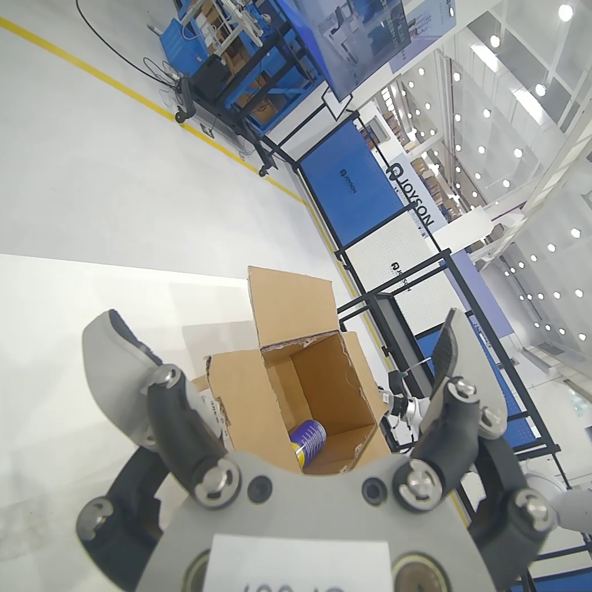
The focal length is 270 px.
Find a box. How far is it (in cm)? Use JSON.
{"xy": [305, 370], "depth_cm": 67.6}
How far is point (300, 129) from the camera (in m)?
3.357
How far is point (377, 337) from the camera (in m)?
3.425
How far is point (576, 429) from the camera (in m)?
4.353
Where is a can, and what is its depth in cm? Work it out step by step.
Pixel: (308, 438)
Edges: (294, 429), (318, 453)
Span in pixels = sqrt((318 - 294)**2 + (453 - 429)**2) = 34 px
Physical span ~ 6.5 cm
Distance = focal length * physical span / span in pixels = 270 * 6.5 / 34 = 51.6 cm
